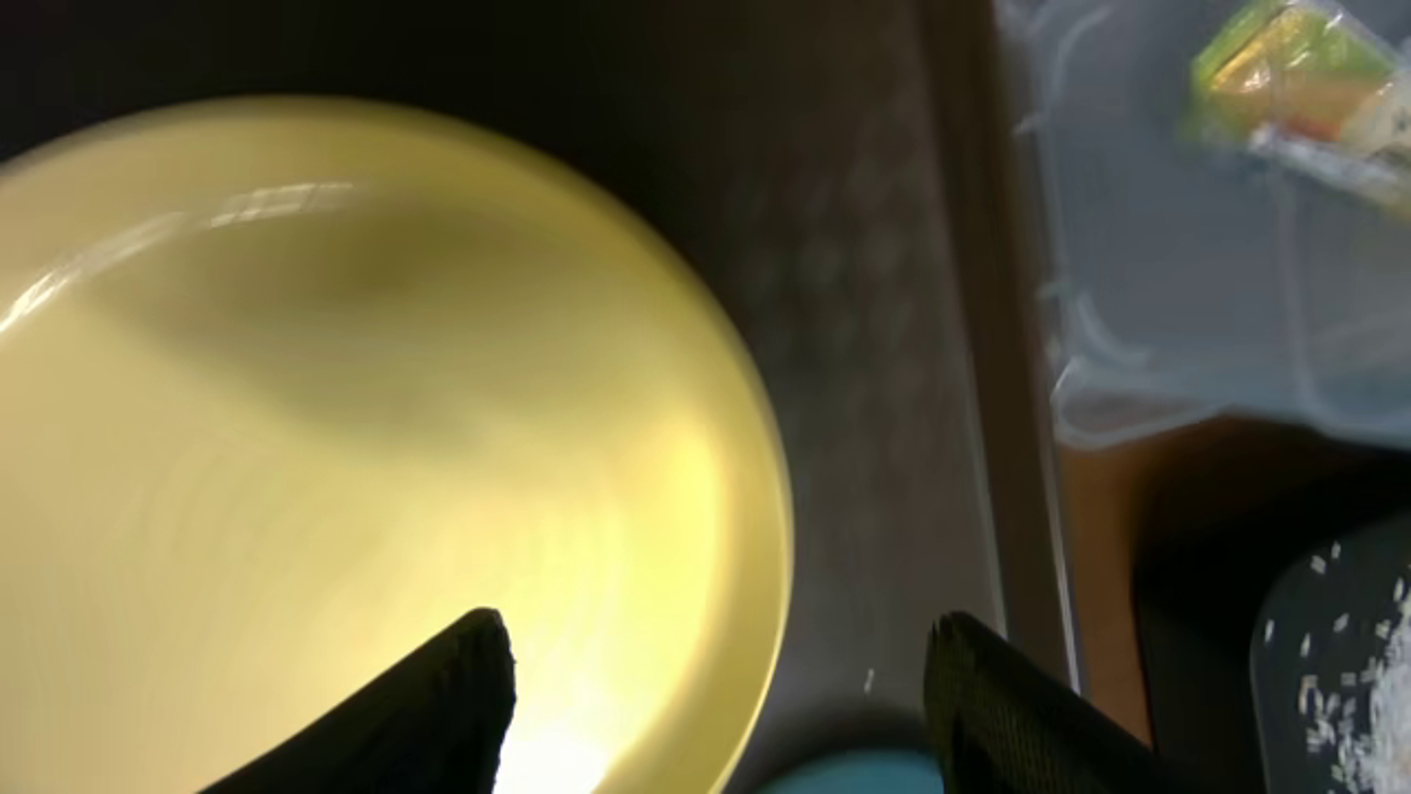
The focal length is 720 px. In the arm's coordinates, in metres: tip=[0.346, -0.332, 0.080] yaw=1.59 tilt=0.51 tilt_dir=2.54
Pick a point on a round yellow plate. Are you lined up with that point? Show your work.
Round yellow plate: at (384, 409)
Going straight down, the gripper lands at: (603, 523)
Error right in the picture ≈ -0.047 m
Error up in the picture ≈ 0.028 m
Picture right, in the arm's axes = (cos(yaw), sin(yaw)) = (cos(1.59), sin(1.59)) = (-0.019, 1.000)
Picture up, in the arm's axes = (-sin(yaw), cos(yaw)) = (-1.000, -0.019)
Move = error right · picture right + error up · picture up = -0.047 · (-0.019, 1.000) + 0.028 · (-1.000, -0.019) = (-0.027, -0.048) m
Goal = tip + move = (0.346, -0.332) + (-0.027, -0.048) = (0.319, -0.380) m
Length of the move = √((-0.027)² + (-0.048)²) = 0.055 m
Lined up (within 0.02 m)? 0.055 ≥ 0.02, so no
